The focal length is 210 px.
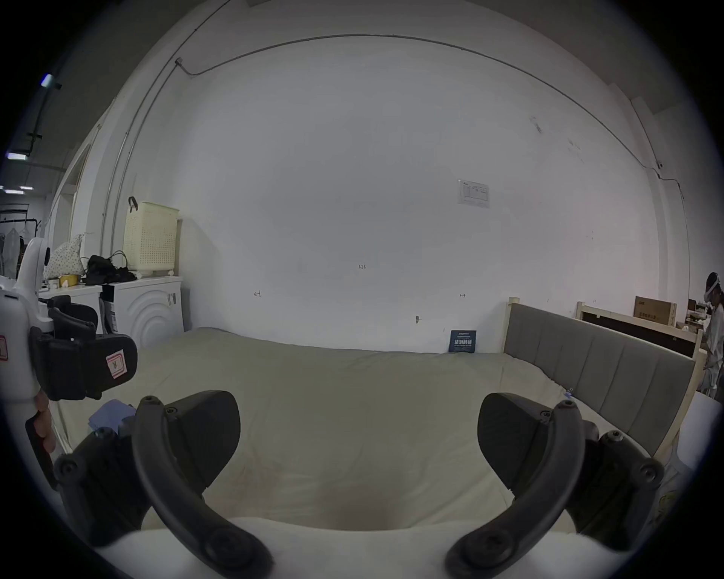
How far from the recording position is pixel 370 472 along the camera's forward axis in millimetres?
363

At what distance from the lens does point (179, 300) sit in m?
1.110

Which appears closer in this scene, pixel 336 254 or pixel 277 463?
pixel 277 463

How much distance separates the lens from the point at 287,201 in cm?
117.5

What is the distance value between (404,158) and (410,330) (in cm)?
102.6

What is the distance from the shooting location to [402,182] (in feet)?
3.738

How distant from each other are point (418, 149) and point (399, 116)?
29.1cm

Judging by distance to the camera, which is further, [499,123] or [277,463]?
[499,123]

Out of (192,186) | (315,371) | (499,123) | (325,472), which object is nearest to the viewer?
(325,472)

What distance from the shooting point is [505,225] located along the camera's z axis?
112.9 centimetres

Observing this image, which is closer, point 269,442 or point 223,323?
point 269,442

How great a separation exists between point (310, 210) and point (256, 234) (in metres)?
0.375

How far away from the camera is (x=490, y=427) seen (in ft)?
0.245

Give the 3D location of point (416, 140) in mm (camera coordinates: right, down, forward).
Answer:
(338, -936, 1108)

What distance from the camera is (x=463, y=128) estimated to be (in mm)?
1078

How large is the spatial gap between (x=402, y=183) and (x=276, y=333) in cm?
118.3

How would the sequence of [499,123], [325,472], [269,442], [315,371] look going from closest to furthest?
[325,472] < [269,442] < [315,371] < [499,123]

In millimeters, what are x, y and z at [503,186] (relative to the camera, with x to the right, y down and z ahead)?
(934, -681, 1105)

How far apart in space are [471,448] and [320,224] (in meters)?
1.222

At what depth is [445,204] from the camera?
1140 millimetres

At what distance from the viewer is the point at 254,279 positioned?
122.3cm

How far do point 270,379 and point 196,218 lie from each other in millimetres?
1317

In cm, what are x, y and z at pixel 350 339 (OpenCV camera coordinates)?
(-7.0, 28.4, 122.2)
